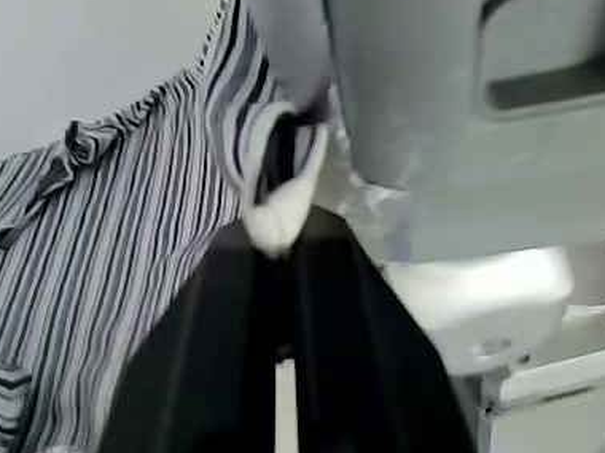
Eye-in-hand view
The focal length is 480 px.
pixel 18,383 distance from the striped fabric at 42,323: 3.6cm
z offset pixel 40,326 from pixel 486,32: 20.6cm
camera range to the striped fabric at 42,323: 26.9cm
